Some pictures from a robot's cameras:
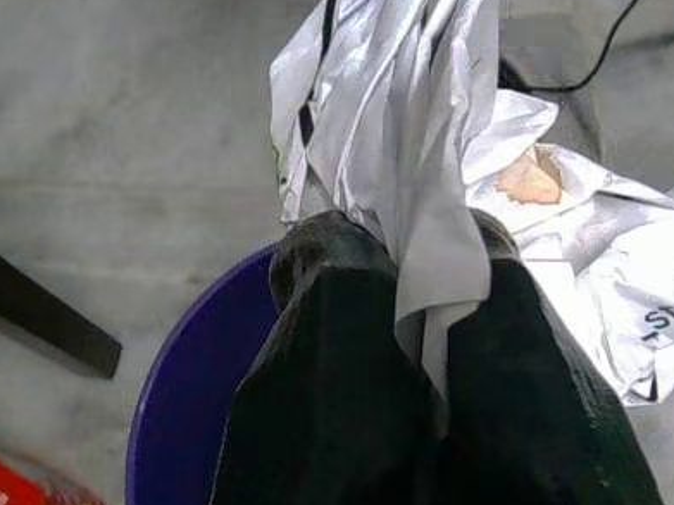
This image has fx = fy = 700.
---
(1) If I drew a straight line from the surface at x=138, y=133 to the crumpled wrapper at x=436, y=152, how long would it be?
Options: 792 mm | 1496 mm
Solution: 792 mm
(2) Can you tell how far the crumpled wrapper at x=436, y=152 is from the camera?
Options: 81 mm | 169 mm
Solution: 81 mm
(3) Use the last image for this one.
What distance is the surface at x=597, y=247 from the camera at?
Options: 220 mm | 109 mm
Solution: 109 mm
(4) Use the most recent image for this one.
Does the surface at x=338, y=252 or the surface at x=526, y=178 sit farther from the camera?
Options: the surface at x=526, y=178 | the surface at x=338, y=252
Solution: the surface at x=526, y=178
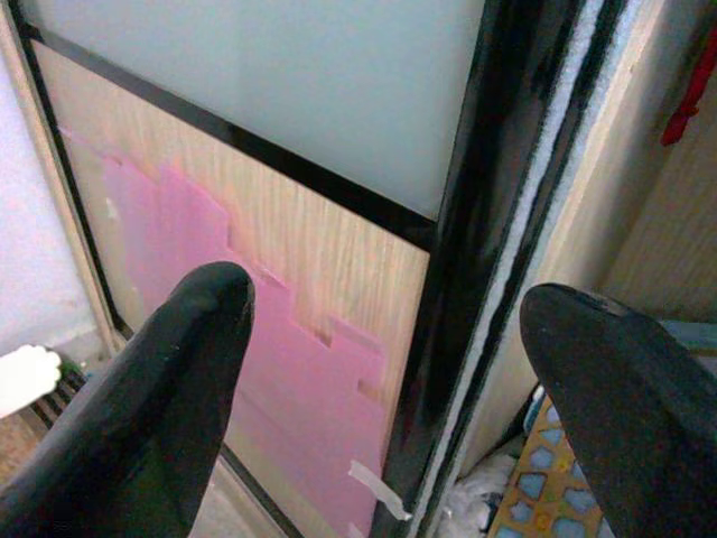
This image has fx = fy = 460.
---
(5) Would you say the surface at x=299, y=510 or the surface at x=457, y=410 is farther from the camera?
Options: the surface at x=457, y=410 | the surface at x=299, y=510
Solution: the surface at x=299, y=510
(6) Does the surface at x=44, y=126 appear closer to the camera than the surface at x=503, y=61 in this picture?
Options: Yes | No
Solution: No
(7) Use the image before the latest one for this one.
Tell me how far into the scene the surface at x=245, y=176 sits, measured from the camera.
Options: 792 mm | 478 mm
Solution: 792 mm
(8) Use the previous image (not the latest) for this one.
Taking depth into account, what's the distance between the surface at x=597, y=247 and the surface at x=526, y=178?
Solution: 16 mm
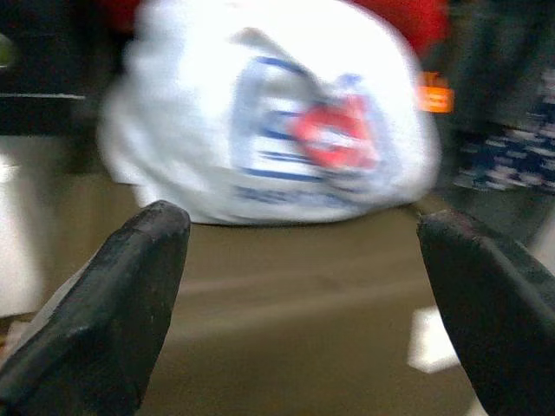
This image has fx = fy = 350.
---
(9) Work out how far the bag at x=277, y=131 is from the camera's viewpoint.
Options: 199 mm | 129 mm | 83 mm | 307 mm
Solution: 307 mm
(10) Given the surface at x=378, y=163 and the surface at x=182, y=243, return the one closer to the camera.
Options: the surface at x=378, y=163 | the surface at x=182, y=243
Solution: the surface at x=182, y=243
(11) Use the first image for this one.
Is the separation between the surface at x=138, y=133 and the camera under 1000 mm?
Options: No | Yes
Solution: Yes
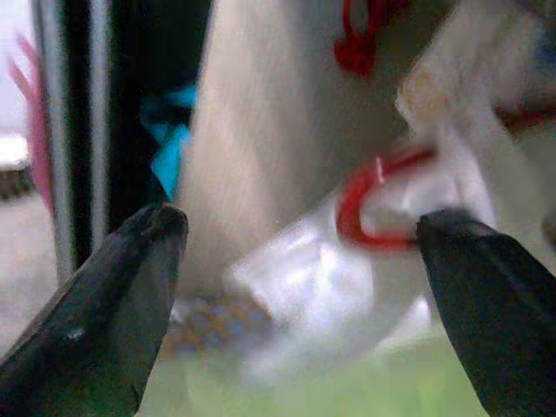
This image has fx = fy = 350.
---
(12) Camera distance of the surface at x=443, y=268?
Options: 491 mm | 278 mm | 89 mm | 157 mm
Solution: 89 mm
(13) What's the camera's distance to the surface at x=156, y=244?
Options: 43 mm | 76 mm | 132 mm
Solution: 76 mm
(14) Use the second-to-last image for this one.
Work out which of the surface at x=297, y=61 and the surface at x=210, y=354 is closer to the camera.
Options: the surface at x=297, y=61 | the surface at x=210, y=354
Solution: the surface at x=210, y=354
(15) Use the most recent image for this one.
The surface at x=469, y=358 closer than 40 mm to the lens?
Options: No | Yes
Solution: No
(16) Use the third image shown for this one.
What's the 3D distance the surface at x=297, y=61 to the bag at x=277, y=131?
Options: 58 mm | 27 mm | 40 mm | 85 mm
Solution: 58 mm
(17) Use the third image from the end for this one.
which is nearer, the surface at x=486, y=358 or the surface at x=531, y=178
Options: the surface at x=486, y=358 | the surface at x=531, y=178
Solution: the surface at x=531, y=178
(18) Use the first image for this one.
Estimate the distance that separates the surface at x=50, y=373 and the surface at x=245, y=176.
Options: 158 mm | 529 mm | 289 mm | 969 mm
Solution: 289 mm
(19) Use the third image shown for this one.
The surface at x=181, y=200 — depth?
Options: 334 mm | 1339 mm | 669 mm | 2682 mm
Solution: 334 mm
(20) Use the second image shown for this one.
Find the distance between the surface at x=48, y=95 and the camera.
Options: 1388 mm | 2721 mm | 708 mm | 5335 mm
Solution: 708 mm
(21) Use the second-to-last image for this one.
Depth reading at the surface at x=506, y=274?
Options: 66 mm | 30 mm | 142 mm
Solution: 66 mm
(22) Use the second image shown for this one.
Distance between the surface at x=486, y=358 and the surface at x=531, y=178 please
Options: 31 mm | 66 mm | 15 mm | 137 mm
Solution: 137 mm
